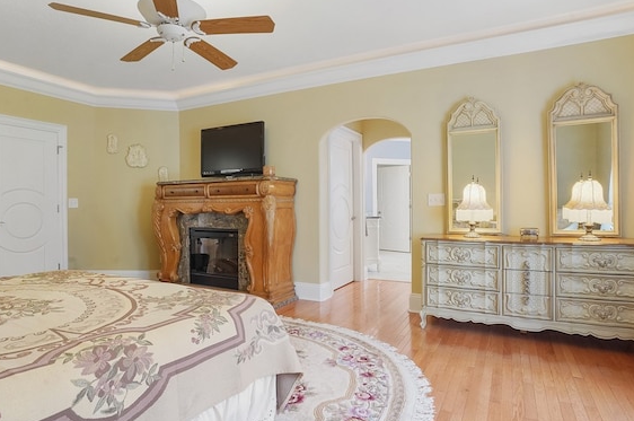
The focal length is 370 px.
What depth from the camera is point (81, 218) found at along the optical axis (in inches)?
196

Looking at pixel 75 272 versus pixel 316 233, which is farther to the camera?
pixel 316 233

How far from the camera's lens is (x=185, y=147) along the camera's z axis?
17.6 feet

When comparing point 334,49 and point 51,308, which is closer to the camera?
point 51,308

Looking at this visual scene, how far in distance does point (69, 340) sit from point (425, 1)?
123 inches

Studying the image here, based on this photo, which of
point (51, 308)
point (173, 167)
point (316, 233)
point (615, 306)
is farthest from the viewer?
point (173, 167)

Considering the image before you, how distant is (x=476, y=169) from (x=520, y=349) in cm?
160

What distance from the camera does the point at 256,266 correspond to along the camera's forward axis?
4.08 m

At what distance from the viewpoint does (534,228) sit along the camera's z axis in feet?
10.5

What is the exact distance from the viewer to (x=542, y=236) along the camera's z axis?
3287mm

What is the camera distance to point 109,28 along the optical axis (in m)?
3.25

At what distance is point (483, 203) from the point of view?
3.36 meters

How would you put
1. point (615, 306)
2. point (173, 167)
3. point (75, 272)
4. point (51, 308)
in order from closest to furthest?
1. point (51, 308)
2. point (75, 272)
3. point (615, 306)
4. point (173, 167)

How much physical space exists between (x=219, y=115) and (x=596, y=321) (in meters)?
4.61

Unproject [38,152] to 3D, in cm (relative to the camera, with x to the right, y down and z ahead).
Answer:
(-350, -72, 456)

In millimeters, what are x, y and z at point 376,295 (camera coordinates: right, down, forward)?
(735, 1053, 4594)

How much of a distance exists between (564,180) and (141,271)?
17.3ft

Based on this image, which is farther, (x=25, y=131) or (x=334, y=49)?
(x=25, y=131)

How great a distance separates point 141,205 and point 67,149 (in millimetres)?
1173

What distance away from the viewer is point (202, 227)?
4649 mm

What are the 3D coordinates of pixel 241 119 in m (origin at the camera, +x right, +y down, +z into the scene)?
(-1.00, -1.21, 4.84)

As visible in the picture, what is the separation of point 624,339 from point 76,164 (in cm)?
613

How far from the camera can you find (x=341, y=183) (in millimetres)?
4965
